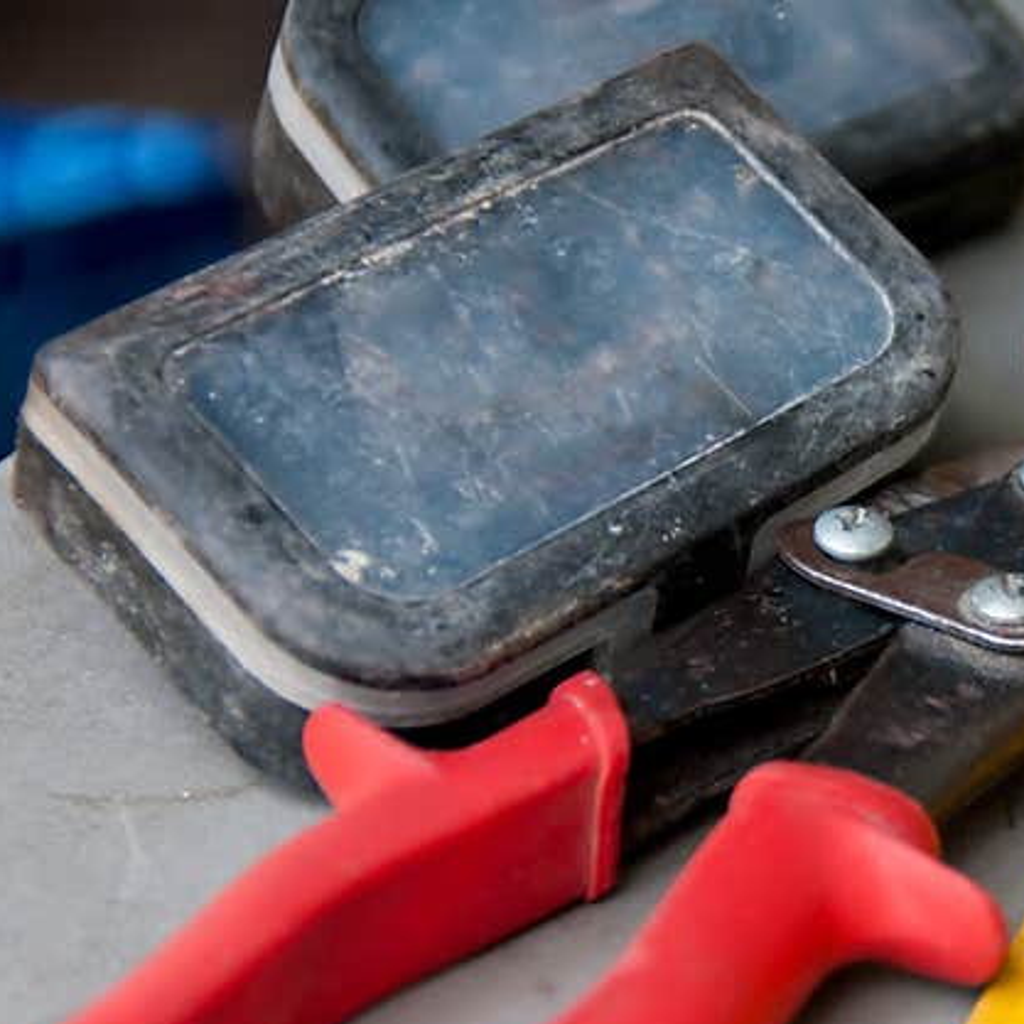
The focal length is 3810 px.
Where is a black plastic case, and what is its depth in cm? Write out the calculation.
Pixel: (489, 408)
Edge pixels: (84, 570), (909, 246)
Size in the image = sqrt((909 - 84)**2 + (570 - 246)**2) = 886 px
Real size ~ 13.4 cm
Distance = focal length * real size / size in the image = 3810 * 13.4 / 886 = 57.6 cm
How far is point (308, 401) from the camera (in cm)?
56.8
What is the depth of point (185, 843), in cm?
56.3
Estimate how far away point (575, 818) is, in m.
0.54
